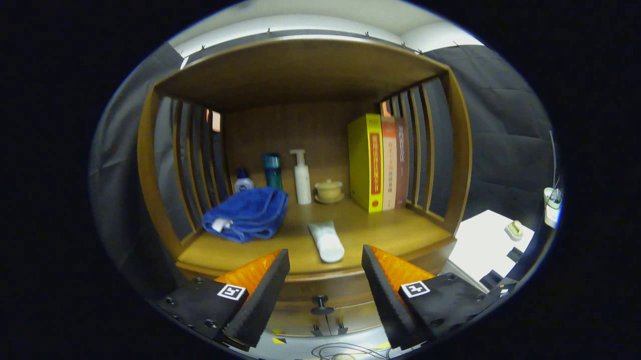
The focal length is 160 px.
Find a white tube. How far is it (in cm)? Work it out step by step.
Location: (326, 242)
Endpoints: (315, 246), (338, 237)
Apparent size = √((338 − 315)² + (246 − 237)²) = 25 px
Physical size ≈ 4.0 cm
Distance = focal length × physical size ÷ apparent size = 160 × 4.0 ÷ 25 = 25.6 cm
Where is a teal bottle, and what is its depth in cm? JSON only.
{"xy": [273, 170], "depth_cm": 47.5}
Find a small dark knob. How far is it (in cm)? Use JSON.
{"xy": [321, 301], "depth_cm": 22.2}
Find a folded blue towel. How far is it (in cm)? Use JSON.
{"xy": [247, 213], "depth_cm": 31.3}
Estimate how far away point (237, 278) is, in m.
0.08
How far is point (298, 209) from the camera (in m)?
0.47
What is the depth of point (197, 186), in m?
0.32
